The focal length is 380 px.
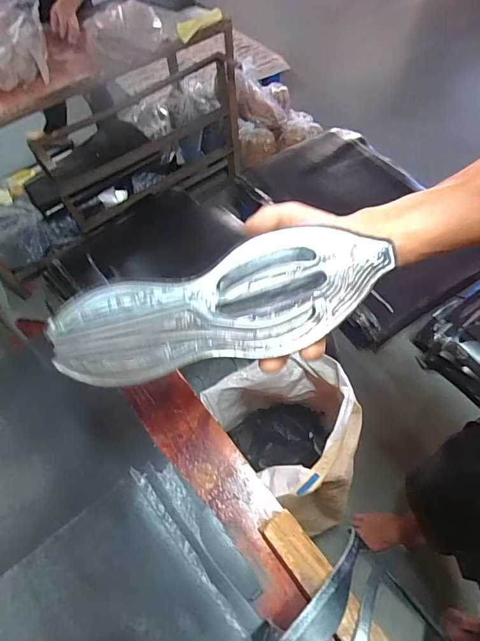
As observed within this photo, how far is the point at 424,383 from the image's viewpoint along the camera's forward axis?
134.2 centimetres

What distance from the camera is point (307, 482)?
639 millimetres

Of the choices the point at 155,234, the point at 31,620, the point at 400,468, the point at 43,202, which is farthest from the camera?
the point at 155,234

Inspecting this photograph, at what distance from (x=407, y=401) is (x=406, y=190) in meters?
0.791

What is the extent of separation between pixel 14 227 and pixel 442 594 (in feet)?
6.399

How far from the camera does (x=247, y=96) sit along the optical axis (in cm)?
185.5

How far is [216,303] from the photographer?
319 millimetres

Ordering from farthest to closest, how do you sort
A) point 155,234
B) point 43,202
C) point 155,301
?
1. point 155,234
2. point 43,202
3. point 155,301

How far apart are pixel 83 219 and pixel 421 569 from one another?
5.651 ft

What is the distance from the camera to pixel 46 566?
1.243ft

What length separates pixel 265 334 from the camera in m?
0.324

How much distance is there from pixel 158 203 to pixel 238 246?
152.2 centimetres

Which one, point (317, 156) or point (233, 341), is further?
point (317, 156)

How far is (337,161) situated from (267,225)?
1.512 meters

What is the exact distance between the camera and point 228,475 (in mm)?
428

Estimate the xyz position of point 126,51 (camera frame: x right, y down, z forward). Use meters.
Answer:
(-0.393, -0.930, 1.327)

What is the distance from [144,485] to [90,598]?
0.347ft

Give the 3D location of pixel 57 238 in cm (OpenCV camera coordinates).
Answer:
(-78.7, -35.3, 165.7)

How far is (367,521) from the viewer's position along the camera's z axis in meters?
1.115

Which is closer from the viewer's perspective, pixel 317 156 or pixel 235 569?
pixel 235 569

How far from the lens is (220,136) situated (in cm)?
178.2

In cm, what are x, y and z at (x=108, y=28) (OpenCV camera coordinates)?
(-43.9, -97.5, 128.2)

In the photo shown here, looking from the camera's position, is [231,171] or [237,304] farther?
[231,171]
